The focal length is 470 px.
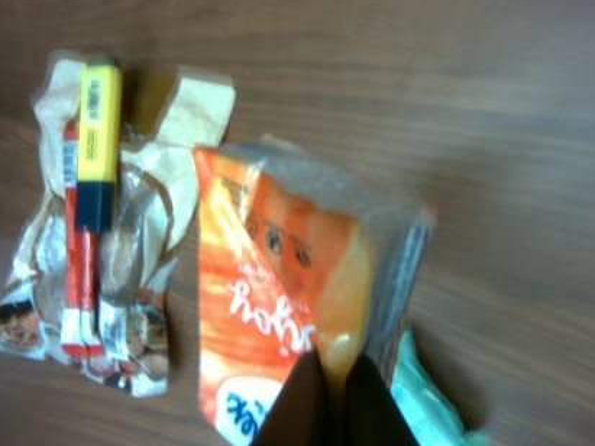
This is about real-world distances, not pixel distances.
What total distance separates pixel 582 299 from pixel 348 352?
0.728ft

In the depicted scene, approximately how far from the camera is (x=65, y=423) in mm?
402

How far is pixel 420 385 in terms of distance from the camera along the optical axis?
26.3cm

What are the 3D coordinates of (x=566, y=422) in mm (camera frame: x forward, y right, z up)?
(256, 153, -113)

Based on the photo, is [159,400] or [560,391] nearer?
[560,391]

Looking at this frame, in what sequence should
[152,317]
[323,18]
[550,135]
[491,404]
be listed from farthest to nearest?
[152,317]
[323,18]
[491,404]
[550,135]

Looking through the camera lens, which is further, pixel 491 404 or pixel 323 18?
pixel 323 18

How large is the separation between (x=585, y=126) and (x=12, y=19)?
428mm

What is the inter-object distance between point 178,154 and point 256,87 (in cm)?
6.8

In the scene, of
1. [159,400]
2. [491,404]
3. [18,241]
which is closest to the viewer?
[491,404]

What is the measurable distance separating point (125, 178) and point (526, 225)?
25.2 centimetres

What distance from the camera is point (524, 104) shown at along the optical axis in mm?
252

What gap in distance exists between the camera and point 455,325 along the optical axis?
0.276 metres

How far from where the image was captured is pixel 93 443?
0.392 m

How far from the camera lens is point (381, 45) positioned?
280 mm

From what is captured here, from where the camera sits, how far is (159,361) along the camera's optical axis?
1.094ft

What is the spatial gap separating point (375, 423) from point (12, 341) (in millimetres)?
376

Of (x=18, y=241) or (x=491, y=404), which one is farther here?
(x=18, y=241)

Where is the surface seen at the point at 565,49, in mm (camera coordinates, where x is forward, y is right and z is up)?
(242, 148, 95)

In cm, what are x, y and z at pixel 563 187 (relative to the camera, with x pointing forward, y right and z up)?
(24.7, 14.8, 2.0)

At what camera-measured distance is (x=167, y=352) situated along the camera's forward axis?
33.7 cm

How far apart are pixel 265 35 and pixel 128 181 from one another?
0.132m

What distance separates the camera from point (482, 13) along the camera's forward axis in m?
0.256
